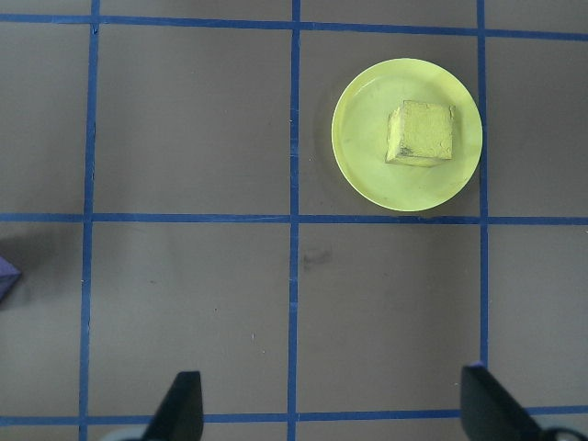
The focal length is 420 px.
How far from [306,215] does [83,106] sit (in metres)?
0.295

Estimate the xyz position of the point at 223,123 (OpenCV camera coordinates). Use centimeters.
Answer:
(-8.9, -11.6, 51.2)

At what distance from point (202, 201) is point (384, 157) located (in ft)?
0.746

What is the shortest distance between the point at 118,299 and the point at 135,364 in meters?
0.079

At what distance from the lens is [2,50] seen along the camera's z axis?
19.58 inches

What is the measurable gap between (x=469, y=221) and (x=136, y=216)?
1.330 ft

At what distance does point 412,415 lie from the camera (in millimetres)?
519

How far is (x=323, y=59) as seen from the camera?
0.522 meters

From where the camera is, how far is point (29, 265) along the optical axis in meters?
0.494

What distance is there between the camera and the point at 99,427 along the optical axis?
1.625 feet

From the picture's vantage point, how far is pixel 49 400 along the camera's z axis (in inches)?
19.37

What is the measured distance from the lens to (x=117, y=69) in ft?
1.659

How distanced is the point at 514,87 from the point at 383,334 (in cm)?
35.2

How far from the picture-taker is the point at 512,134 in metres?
0.536

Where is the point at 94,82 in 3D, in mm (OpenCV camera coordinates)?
(-242, -164, 504)

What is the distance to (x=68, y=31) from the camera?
503 millimetres

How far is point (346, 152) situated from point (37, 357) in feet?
1.436

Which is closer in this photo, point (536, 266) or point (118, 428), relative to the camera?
point (118, 428)

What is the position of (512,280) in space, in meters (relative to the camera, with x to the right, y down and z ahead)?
(0.269, 0.076, 0.531)
